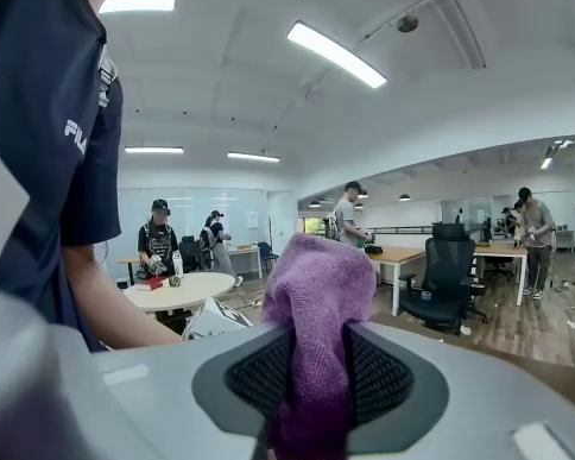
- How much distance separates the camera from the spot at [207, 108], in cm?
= 343.1
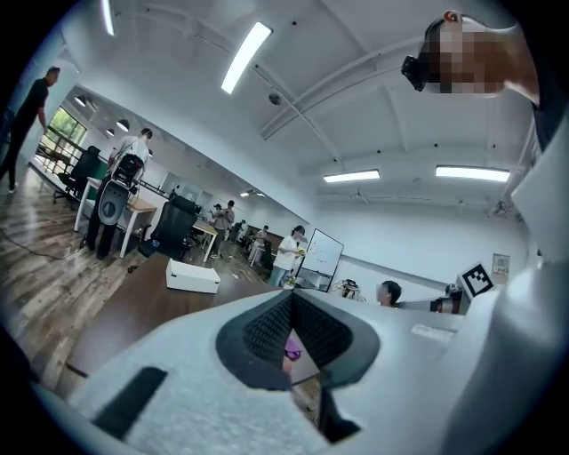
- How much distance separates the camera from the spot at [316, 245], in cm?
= 290.9
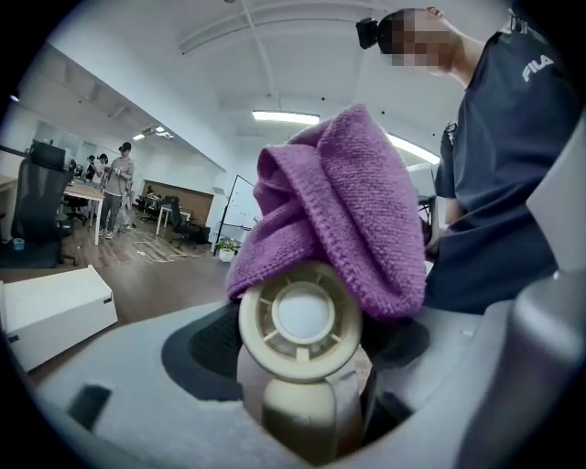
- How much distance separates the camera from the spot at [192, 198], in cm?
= 370.3
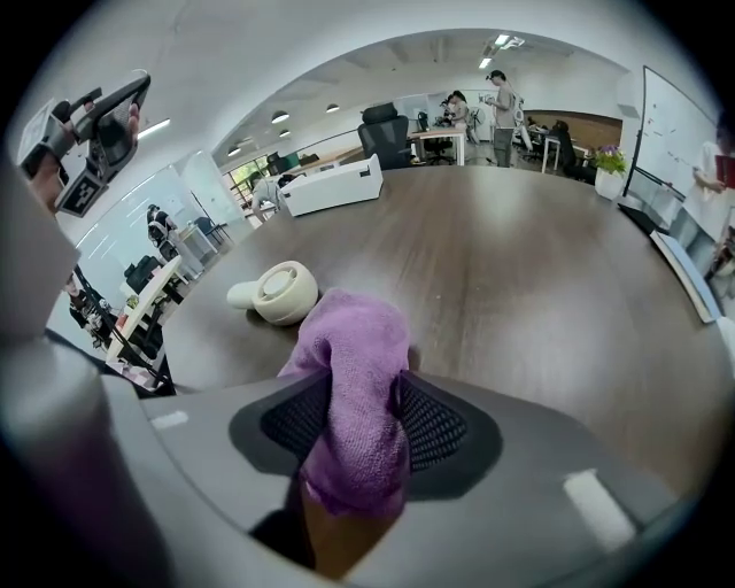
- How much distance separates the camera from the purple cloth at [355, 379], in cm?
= 8.8
